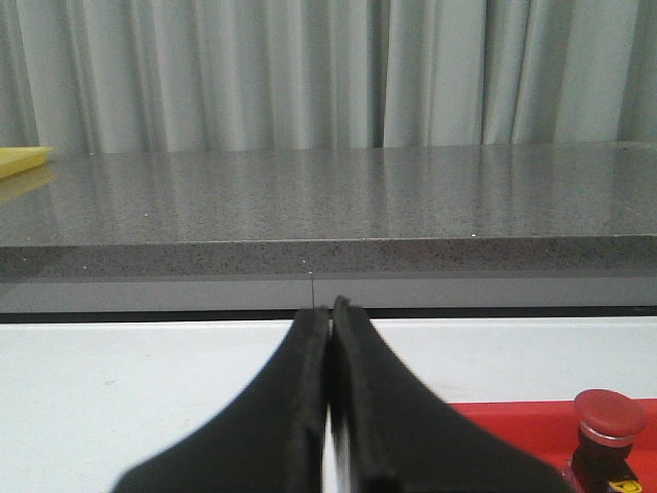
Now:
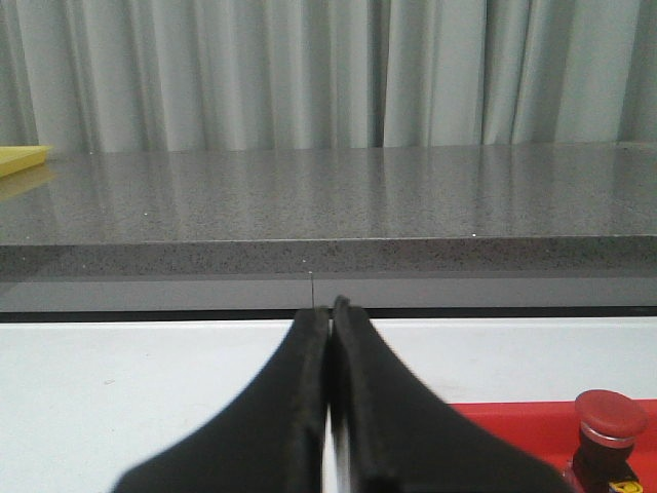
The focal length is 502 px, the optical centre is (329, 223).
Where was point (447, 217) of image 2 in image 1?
[446, 217]
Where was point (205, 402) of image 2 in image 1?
[206, 402]
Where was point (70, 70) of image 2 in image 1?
[70, 71]
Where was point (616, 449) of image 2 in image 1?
[615, 448]
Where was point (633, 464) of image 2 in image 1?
[632, 463]
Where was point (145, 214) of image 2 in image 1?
[145, 214]
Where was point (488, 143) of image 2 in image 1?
[487, 143]
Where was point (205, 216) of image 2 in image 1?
[206, 216]
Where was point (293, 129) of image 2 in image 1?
[293, 130]
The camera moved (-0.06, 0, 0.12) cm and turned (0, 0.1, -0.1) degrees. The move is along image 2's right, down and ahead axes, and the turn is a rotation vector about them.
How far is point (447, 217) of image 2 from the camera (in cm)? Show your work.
Match in image 1: (446, 217)
Lens distortion: small
Without the rotation = (446, 217) rotated by (0, -0.1, 0.1) degrees = (445, 217)
Shift in x = 445 − 447 = -2 px, too small to triangulate
Depth by eye ≈ 61.6 cm
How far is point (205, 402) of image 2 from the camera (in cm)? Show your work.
Match in image 1: (206, 402)
Lens distortion: small
Without the rotation = (206, 402) rotated by (0, -0.1, 0.1) degrees = (205, 402)
Shift in x = 205 − 205 = 0 px, too small to triangulate
Depth by eye ≈ 44.7 cm
